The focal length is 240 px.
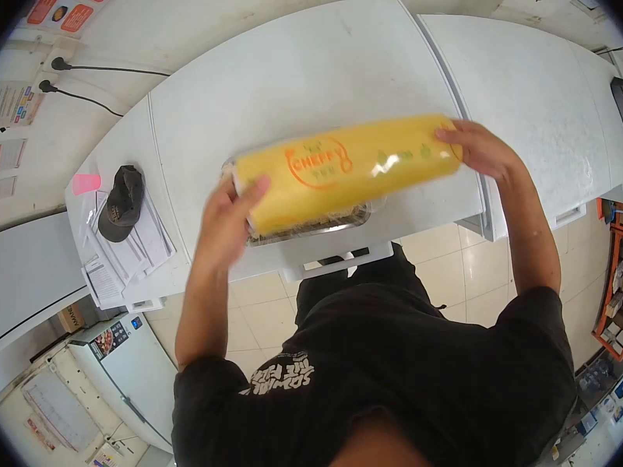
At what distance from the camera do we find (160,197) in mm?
612

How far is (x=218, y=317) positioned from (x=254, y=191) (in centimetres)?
19.8

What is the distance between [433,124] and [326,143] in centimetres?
16.0

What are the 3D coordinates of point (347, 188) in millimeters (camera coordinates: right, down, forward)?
(42, -53, 276)

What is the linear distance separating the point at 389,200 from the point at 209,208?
1.285 feet

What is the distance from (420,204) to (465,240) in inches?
43.86

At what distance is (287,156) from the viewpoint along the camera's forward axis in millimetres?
265

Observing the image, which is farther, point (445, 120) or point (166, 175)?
point (166, 175)

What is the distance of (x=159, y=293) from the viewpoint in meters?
0.71

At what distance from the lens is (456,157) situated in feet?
0.92

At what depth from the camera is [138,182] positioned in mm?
582

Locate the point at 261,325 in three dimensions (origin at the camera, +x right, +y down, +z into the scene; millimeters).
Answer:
(-388, 708, 1727)

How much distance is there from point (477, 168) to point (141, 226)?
0.88 meters

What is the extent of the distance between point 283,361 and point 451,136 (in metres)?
0.35

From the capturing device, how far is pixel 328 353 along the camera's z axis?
0.36 metres

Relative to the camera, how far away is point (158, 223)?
62.8 centimetres

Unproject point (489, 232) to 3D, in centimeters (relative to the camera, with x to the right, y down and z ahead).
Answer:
(48.8, -0.6, 52.5)

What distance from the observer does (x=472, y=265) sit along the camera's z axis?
4.357ft

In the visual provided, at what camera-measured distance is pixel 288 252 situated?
0.58 m
